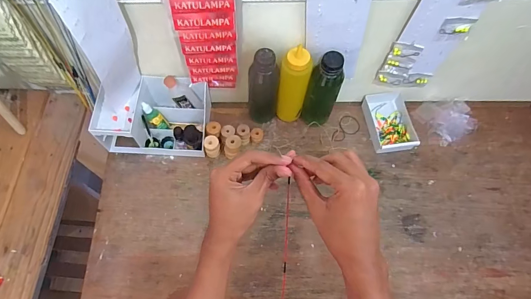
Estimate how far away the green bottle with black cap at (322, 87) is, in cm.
66.2
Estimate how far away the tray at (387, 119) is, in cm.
73.1
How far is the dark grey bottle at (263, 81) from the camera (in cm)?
67.4
